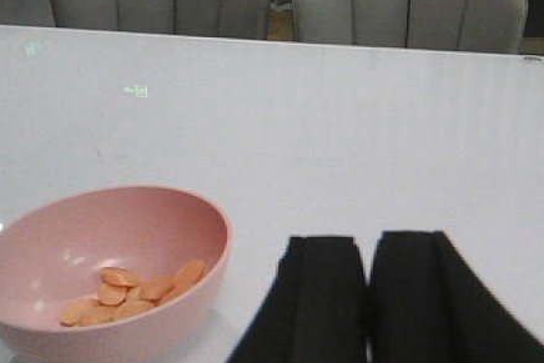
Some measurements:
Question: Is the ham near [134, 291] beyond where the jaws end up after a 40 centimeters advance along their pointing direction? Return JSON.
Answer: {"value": false}

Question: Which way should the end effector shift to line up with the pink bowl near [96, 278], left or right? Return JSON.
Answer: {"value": "left"}

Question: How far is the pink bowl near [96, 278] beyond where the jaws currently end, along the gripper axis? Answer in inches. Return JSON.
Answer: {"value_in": 8.5}

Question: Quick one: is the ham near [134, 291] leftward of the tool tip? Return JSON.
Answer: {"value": true}

